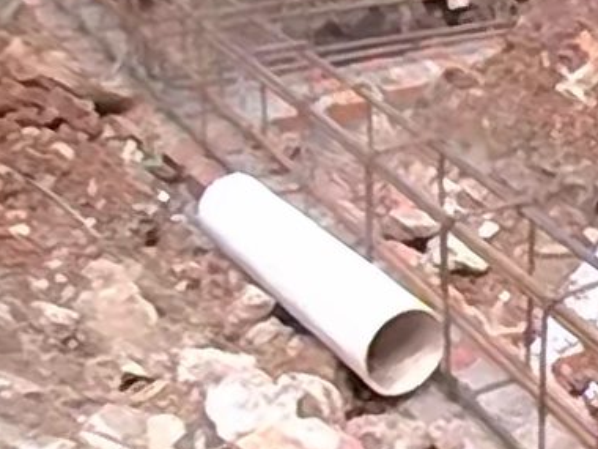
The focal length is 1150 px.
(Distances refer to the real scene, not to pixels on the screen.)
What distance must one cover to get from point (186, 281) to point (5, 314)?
244 mm

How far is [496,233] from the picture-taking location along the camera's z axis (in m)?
1.350

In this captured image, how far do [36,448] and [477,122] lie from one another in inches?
37.18

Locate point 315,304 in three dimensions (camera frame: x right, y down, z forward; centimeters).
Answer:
(1.7, 8.1, 114.4)

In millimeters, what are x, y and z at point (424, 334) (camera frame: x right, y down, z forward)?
(115, 101, 1041)

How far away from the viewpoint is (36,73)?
54.52 inches

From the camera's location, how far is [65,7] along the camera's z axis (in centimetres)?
213.8

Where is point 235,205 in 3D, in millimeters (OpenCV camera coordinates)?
(-68, -19, 1272)

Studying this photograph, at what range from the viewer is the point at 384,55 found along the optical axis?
180.6 centimetres

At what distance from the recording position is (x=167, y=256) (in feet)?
4.215

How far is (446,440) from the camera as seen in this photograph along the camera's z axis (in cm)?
99.3

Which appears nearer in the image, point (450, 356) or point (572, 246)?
point (450, 356)

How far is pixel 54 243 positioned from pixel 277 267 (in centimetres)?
22.5

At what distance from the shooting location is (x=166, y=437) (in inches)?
37.08

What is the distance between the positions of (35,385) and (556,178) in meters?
0.655

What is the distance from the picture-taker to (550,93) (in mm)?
1425

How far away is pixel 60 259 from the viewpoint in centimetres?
116.7

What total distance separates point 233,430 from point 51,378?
0.587 feet

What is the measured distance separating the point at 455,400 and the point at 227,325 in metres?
0.240
